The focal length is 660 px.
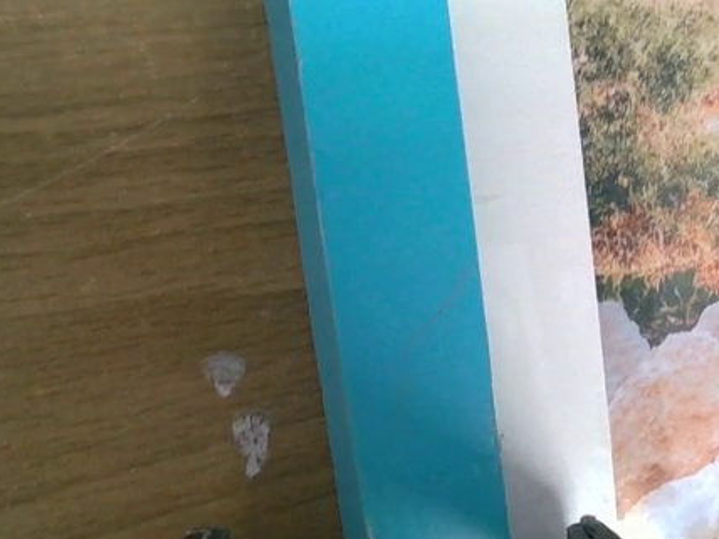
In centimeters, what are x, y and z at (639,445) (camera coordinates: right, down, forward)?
(4.5, 2.9, 10.2)

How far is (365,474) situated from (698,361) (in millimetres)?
63

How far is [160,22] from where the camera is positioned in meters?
0.093

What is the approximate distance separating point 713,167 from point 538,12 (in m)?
0.040

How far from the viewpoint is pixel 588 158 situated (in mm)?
102

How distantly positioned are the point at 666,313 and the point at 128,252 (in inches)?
3.26

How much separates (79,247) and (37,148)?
0.045ft

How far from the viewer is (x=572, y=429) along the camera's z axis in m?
0.098

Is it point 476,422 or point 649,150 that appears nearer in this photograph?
point 476,422

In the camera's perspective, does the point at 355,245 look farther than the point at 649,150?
No

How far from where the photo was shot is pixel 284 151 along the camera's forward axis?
9.6 cm

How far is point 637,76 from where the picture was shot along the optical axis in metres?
0.107

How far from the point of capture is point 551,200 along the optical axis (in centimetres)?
10.0

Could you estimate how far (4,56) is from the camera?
0.088 metres

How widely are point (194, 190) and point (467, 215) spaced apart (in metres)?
0.038

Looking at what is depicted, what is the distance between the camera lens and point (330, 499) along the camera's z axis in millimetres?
98

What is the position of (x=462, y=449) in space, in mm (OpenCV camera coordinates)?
(13, 23, 81)

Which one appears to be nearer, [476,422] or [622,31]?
[476,422]

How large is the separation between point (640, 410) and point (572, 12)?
6.3 centimetres

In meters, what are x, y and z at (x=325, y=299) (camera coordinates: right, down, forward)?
(-0.004, 0.004, 0.082)

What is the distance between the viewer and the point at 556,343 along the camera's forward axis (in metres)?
0.099
